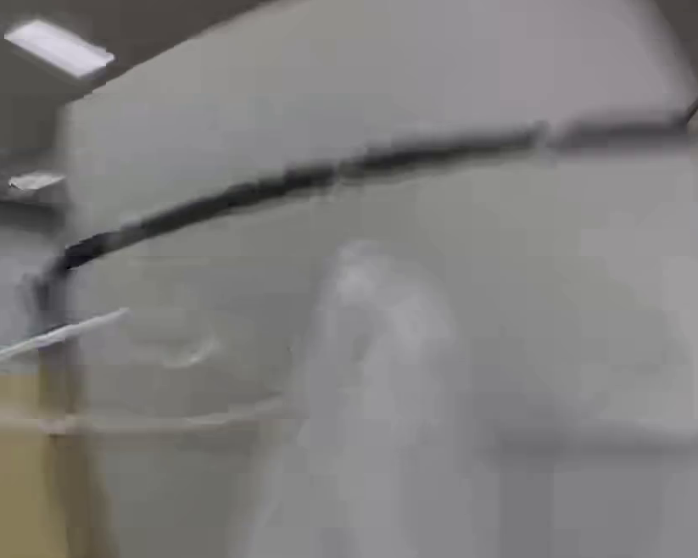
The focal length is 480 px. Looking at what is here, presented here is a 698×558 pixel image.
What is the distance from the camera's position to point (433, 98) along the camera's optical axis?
2.377 ft

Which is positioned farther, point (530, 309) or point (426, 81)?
point (426, 81)

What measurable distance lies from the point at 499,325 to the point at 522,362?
0.06 meters

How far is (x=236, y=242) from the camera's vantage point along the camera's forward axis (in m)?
0.77

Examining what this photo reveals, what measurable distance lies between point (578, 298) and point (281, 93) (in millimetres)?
555

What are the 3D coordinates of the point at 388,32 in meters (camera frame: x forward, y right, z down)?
(0.765, 0.093, -0.406)

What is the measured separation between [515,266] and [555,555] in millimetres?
384

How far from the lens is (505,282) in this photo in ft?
2.14

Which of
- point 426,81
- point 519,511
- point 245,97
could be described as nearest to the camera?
point 519,511

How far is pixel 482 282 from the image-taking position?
2.175 ft

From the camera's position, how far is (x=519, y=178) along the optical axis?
654 millimetres

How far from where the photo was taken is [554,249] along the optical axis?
2.087 ft

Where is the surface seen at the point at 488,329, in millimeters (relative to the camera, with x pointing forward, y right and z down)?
(654, 190, 58)

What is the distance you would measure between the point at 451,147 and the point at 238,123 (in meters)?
0.41

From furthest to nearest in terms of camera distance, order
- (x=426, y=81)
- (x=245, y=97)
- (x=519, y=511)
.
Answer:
1. (x=245, y=97)
2. (x=426, y=81)
3. (x=519, y=511)

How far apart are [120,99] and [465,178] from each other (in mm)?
754

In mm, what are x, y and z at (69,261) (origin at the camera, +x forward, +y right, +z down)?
(496, -314, -34)

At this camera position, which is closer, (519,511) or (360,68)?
(519,511)

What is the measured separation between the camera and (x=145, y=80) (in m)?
0.94

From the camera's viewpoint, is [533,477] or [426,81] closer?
[533,477]

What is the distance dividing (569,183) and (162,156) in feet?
2.31

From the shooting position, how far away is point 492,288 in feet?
2.16

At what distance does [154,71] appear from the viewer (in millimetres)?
931
